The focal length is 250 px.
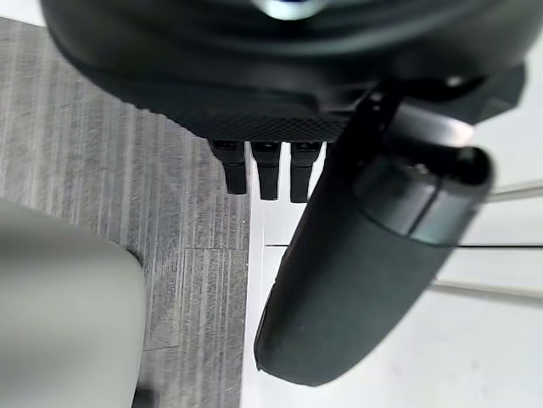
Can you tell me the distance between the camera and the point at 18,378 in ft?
0.248

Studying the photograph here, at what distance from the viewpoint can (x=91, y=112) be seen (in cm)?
50.8

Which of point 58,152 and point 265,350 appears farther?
point 58,152

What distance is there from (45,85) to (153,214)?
12.18 inches

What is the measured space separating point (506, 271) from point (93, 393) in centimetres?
23.7

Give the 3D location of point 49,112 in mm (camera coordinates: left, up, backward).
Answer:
(444, 197, -476)

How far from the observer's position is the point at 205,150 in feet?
2.000

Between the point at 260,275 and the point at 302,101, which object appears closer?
the point at 302,101

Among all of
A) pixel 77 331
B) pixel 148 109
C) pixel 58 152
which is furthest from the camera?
pixel 58 152

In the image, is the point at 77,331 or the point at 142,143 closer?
the point at 77,331

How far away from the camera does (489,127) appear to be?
182 mm

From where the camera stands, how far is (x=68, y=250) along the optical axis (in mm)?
117

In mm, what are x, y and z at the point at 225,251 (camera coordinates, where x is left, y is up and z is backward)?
(140, -83, -609)

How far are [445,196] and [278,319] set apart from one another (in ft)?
0.148

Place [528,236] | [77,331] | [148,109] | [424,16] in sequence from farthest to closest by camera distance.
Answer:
[528,236] → [77,331] → [148,109] → [424,16]

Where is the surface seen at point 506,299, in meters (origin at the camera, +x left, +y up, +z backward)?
(-0.149, -0.056, -0.169)

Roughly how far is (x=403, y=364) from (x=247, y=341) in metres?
0.457

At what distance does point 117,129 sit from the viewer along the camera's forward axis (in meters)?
0.526

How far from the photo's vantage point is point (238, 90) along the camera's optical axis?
46 millimetres

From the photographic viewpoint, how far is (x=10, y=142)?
0.446 meters

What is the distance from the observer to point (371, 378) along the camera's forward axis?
10.56 inches

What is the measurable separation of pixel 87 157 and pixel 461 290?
62.8 centimetres

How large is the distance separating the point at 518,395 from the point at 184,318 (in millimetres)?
551
